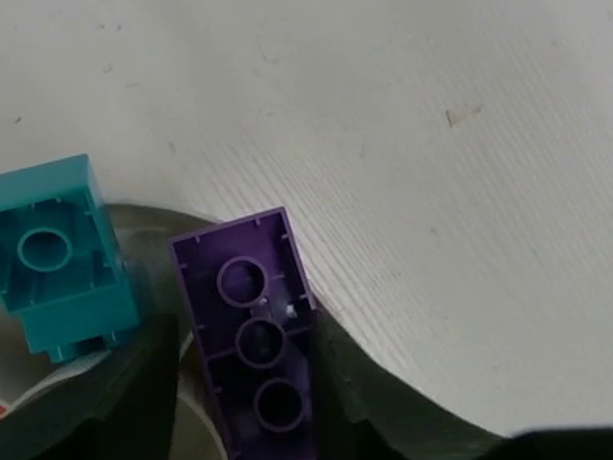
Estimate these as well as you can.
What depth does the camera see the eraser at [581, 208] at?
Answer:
No eraser in view
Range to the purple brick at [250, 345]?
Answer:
~0.150 m
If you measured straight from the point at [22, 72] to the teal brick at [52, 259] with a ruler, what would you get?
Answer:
~0.141 m
